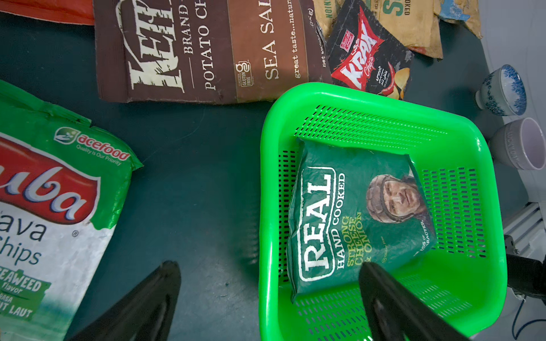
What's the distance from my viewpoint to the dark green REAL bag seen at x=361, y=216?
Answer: Approx. 277 mm.
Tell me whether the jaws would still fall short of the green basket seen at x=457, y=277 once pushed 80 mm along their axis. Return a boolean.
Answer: True
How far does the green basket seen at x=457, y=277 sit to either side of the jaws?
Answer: 292 mm right.
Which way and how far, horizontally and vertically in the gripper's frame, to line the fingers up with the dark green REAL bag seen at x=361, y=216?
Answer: 132 mm right, 98 mm down.
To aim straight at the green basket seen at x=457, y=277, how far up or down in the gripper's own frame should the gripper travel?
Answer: 191 mm down.
